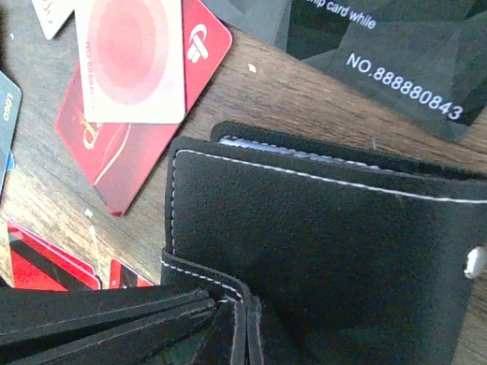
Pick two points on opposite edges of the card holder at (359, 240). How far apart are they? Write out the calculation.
Actual size ≈ 8.1 cm
Opposite edges: (166, 241), (467, 304)
Apparent size = √((467 − 166)² + (304 − 241)²) = 308 px
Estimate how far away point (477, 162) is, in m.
0.09
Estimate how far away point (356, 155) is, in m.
0.09
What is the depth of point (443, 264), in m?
0.07
